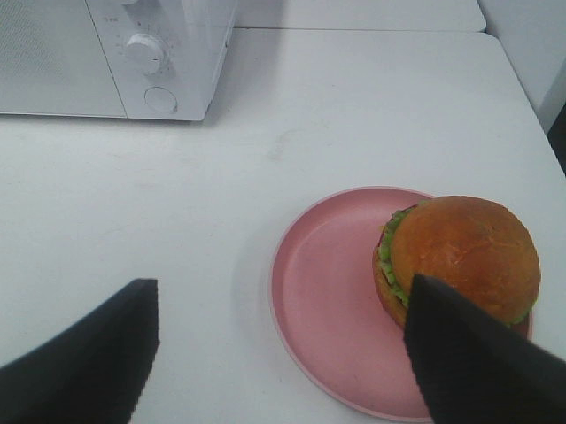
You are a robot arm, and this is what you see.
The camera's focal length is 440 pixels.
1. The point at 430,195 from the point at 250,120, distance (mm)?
Approx. 239 millimeters.
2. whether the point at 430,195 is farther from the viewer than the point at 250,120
No.
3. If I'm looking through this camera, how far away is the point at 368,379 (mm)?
Approx. 344 millimeters.
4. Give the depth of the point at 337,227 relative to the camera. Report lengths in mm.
Approx. 423 millimeters.
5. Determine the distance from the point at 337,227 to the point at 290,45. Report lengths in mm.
Approx. 346 millimeters.
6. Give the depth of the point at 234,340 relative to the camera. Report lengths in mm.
Approx. 368 millimeters.
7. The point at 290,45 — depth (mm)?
Approx. 646 millimeters.
